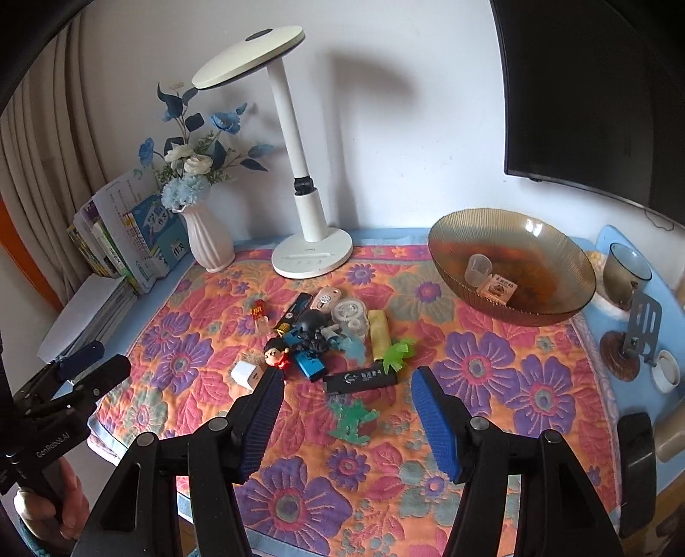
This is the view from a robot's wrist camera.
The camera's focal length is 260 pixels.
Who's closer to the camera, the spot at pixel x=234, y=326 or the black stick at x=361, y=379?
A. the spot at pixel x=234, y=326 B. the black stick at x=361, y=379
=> B. the black stick at x=361, y=379
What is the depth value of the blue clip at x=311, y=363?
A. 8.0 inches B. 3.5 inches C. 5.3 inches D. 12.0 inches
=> D. 12.0 inches
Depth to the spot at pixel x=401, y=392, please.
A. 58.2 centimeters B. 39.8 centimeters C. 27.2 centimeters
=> C. 27.2 centimeters
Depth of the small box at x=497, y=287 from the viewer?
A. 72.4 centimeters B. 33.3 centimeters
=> B. 33.3 centimeters
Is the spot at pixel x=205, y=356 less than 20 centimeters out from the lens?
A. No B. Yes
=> A. No
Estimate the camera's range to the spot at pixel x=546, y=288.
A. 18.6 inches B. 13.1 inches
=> B. 13.1 inches
